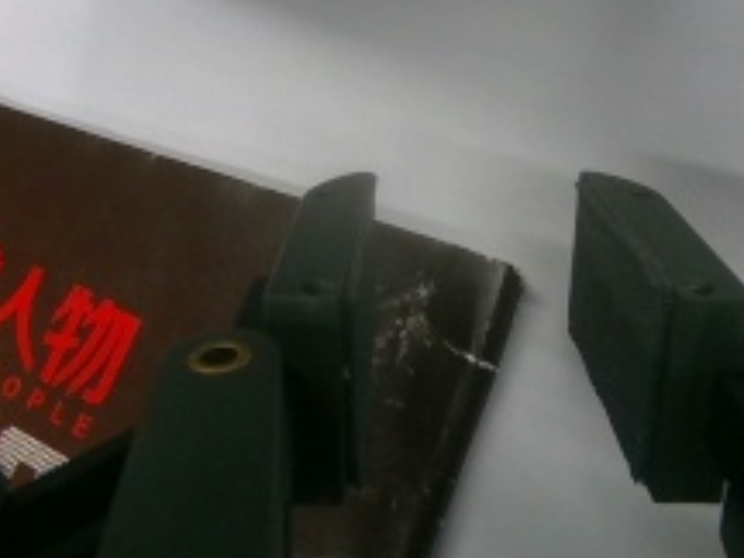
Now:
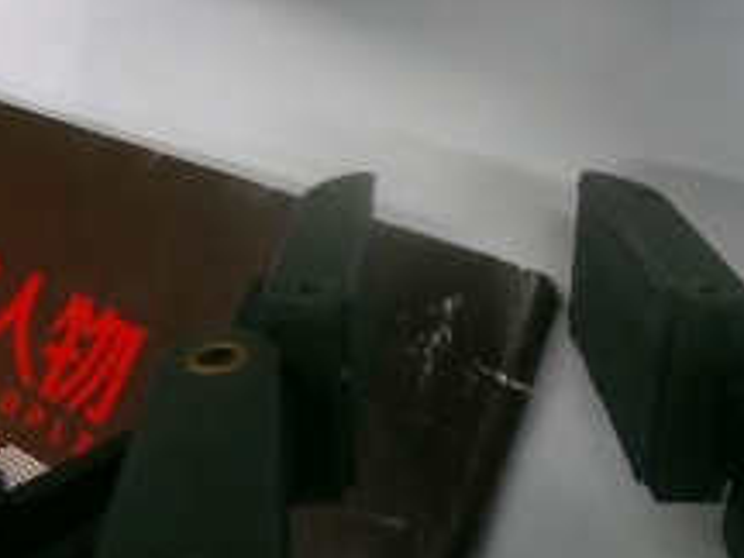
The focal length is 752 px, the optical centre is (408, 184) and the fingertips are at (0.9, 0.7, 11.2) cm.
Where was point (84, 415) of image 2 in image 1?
[83, 397]
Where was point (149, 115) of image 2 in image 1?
[147, 119]
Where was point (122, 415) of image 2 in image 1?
[121, 405]
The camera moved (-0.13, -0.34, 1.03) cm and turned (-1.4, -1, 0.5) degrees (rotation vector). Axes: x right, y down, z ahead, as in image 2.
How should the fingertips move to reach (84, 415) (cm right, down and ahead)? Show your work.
In image 1: (83, 397)
Lens distortion: small
With the camera's turn undone = (83, 397) rotated by (1.4, 1, -0.5) degrees = (102, 379)
Shift in y = 379 - 415 = -36 px
Pixels from centre = 379 - 184 = 195 px
Depth = (focal length * move down - pixels from centre * move ahead) / shift = (752 * (-0.34) - 195 * 1.03) / (-36) = (-255.68 - 200.85) / (-36) = -456.53 / (-36) = 12.7 cm
Right of the camera = (x - centre x) * depth / focal length = (84 - 408) * 12.7 / 752 = -5.5 cm
Down from the camera = (y - centre y) * depth / focal length = (415 - 184) * 12.7 / 752 = 3.9 cm
From the fingertips = (right, down, depth) - fingertips = (-5.5, 3.9, 12.7) - (0.9, 0.7, 11.2) = (-6.4, 3.2, 1.5) cm
Between the fingers? no
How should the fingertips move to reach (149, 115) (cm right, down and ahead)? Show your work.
In image 1: (147, 119)
Lens distortion: small
With the camera's turn undone = (147, 119) rotated by (1.4, 1, -0.5) degrees = (160, 103)
Shift in y = 103 - 115 = -12 px
Pixels from centre = 103 - 184 = -81 px
Depth = (focal length * move down - pixels from centre * move ahead) / shift = (752 * (-0.34) - (-81) * 1.03) / (-12) = (-255.68 - (-83.43)) / (-12) = -172.25 / (-12) = 14.4 cm
Right of the camera = (x - centre x) * depth / focal length = (149 - 408) * 14.4 / 752 = -5.0 cm
Down from the camera = (y - centre y) * depth / focal length = (115 - 184) * 14.4 / 752 = -1.3 cm
From the fingertips = (right, down, depth) - fingertips = (-5.0, -1.3, 14.4) - (0.9, 0.7, 11.2) = (-5.9, -2.0, 3.2) cm
Between the fingers? no
